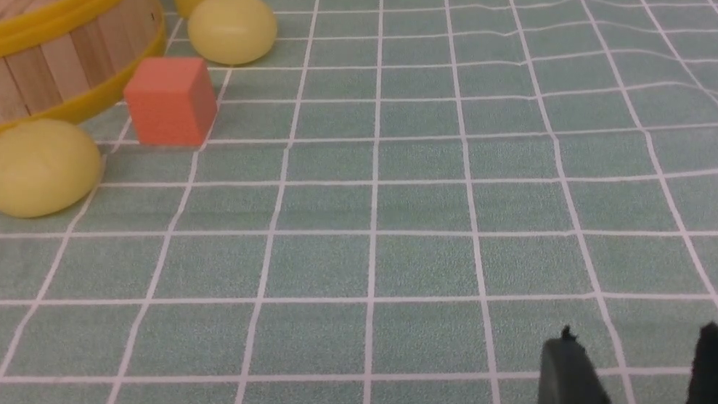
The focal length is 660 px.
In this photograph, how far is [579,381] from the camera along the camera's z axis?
93 millimetres

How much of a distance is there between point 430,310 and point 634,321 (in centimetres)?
7.9

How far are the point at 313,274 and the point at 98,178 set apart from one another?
0.472 ft

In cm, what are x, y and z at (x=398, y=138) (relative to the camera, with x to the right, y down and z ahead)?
(2.1, -3.4, 35.6)

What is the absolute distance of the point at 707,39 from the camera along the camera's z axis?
0.416 metres

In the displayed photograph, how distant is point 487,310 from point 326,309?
0.067 metres

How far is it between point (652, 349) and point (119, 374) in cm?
20.6

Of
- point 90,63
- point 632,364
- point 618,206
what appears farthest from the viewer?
point 90,63

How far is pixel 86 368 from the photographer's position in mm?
267

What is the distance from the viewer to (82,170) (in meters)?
0.333

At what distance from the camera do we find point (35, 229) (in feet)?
1.087

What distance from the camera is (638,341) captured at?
0.245m

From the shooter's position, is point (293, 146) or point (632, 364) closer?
point (632, 364)

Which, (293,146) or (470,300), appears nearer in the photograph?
(470,300)

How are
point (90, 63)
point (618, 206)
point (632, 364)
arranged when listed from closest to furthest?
point (632, 364) → point (618, 206) → point (90, 63)

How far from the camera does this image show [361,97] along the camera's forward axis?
39.5 cm

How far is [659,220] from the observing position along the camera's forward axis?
11.54 inches

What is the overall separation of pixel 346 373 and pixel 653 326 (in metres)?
0.120

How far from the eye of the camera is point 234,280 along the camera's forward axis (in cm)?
29.4

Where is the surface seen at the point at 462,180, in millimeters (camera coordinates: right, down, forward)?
(51, -11, 323)

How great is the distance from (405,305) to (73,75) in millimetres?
244

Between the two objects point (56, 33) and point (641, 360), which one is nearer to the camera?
point (641, 360)

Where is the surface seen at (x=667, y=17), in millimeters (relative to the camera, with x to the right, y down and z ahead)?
(205, -123, 440)
